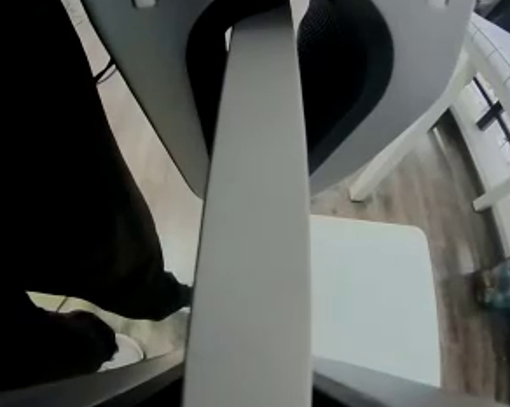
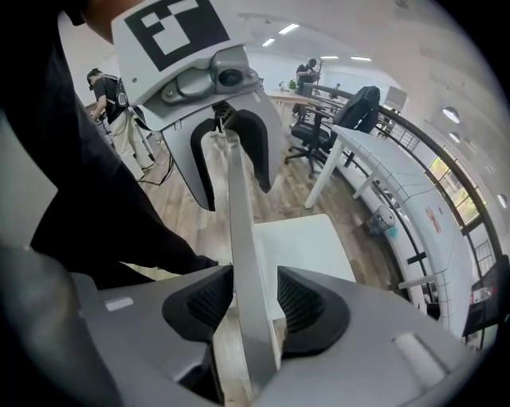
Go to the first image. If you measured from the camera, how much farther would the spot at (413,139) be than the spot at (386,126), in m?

about 0.592m

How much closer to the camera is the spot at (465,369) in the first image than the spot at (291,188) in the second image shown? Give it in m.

0.472m

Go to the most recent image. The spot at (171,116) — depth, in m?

about 0.070m

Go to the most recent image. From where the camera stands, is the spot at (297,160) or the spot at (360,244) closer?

the spot at (360,244)

